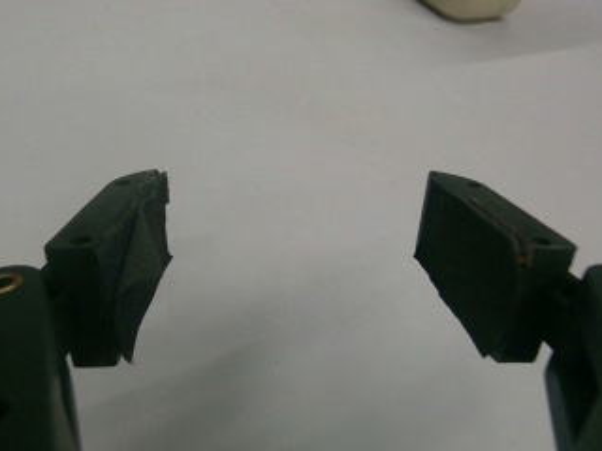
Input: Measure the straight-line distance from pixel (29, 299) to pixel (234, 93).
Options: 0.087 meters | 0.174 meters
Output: 0.174 meters
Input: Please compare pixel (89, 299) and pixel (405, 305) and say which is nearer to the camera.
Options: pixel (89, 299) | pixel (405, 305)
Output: pixel (89, 299)
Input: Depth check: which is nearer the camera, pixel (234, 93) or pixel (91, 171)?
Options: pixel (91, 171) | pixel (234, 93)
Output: pixel (91, 171)
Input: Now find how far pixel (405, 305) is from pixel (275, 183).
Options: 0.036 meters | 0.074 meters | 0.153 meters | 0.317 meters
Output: 0.074 meters
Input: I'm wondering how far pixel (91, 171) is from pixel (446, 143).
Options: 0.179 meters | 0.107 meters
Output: 0.179 meters
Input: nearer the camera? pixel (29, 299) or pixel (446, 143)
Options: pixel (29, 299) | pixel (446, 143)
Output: pixel (29, 299)
